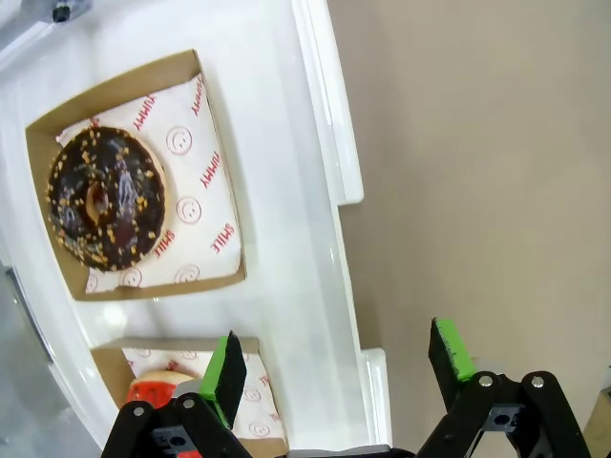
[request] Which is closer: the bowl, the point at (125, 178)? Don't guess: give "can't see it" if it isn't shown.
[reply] can't see it
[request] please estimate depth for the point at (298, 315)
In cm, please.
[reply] 22.8 cm
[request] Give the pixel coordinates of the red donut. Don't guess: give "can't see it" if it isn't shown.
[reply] (152, 392)
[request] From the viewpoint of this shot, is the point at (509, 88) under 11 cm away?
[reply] no
